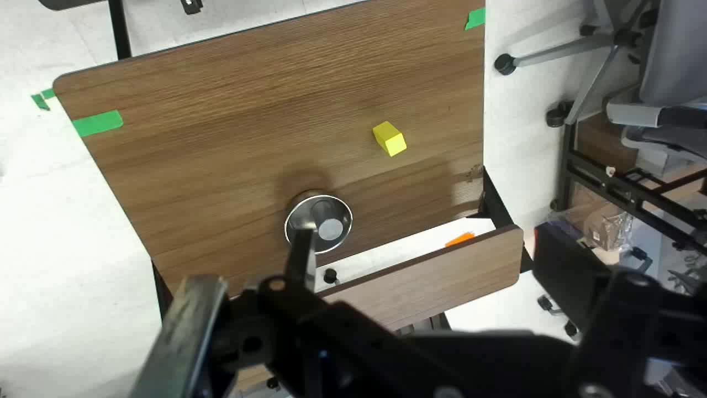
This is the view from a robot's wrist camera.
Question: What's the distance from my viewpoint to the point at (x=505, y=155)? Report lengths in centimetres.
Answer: about 181.0 cm

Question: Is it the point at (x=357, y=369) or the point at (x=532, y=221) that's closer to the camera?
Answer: the point at (x=357, y=369)

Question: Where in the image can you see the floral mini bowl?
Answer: floral mini bowl not visible

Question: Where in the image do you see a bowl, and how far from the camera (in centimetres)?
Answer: (x=291, y=216), 71.2 cm

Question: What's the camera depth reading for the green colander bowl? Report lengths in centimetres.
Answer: can't see any green colander bowl

